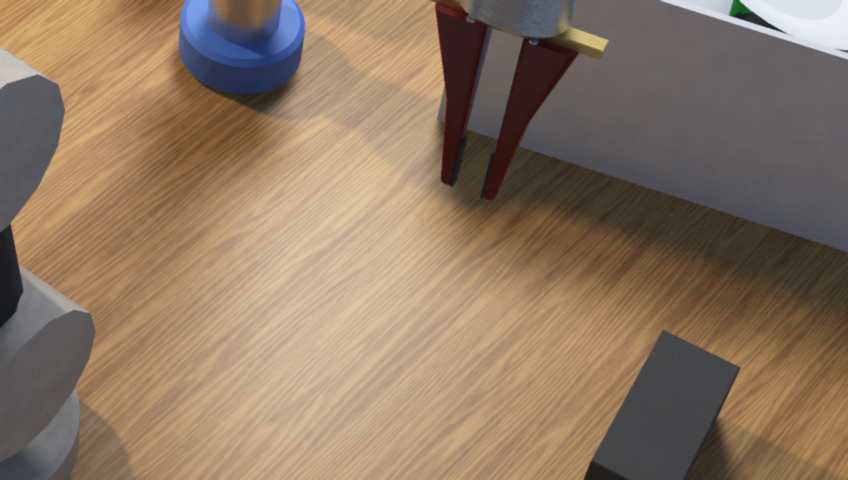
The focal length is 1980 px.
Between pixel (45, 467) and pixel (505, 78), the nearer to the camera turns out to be pixel (45, 467).
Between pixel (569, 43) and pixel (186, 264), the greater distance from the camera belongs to pixel (186, 264).
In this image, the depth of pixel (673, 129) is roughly 1335 mm.
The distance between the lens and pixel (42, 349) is 1060 mm.
